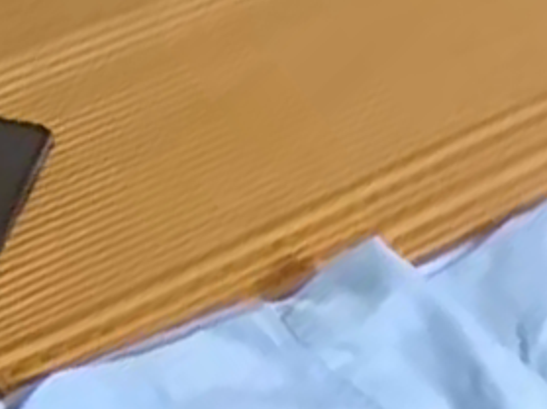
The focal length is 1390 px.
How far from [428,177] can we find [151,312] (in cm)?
17.2

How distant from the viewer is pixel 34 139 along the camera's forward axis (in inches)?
28.42

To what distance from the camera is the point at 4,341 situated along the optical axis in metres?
0.616

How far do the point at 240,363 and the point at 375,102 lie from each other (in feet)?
0.758

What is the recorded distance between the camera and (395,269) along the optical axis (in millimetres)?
608

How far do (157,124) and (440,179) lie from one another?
0.499ft

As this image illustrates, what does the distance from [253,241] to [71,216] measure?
0.092 meters

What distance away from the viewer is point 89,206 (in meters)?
0.693

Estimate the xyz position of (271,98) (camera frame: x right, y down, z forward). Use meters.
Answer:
(-0.001, -0.058, 0.769)

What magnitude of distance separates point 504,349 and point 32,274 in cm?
21.7

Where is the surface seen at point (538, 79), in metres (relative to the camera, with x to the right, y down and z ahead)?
(0.148, -0.071, 0.800)

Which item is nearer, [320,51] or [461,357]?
[461,357]

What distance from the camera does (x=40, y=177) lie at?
70.1cm

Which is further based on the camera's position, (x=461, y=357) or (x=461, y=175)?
(x=461, y=175)

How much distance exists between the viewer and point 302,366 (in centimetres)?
58.5

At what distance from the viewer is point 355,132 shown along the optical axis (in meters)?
0.745

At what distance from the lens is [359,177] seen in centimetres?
72.0

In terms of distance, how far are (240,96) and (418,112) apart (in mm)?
97

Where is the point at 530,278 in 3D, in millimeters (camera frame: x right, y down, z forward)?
(117, 34, 656)

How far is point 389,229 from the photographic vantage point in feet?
2.281
